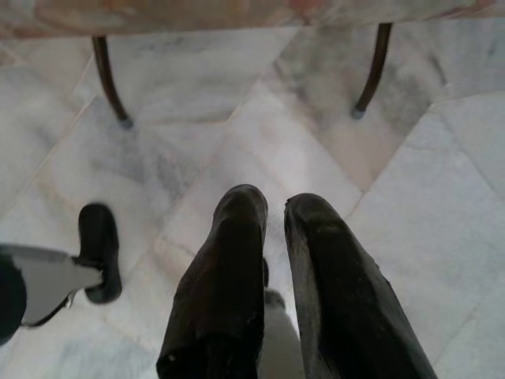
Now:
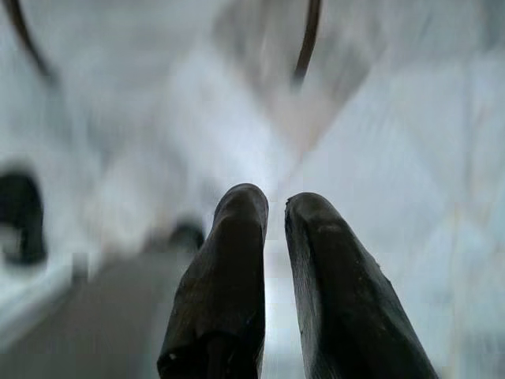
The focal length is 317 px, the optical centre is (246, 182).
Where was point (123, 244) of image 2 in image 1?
hidden
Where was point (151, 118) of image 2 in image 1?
[215, 156]
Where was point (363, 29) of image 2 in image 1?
[423, 60]
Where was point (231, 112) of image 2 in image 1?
[292, 148]
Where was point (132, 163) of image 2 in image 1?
[198, 200]
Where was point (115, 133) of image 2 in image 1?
[182, 171]
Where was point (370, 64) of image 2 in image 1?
[432, 94]
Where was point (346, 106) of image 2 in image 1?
[408, 138]
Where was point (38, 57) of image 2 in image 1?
[118, 107]
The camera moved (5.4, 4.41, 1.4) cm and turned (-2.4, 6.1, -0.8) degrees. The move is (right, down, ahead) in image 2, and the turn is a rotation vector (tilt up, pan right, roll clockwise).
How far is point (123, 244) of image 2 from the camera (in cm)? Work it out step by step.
In image 1: hidden, so can't triangulate
Estimated depth: about 60.5 cm
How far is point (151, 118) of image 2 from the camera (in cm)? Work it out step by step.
In image 1: (215, 156)
Lens distortion: small
With the camera's turn undone = (215, 156) rotated by (2.4, -6.1, 0.8) degrees = (181, 141)
Parallax in x = 181 - 151 = 30 px
Pixels from centre = 181 - 246 = -65 px
Depth = (focal length * move right - pixels from centre * move ahead) / parallax = (317 * 5.4 - (-65) * 1.4) / 30 = (1711.8 - (-91)) / 30 = 1802.8 / 30 = 60.1 cm
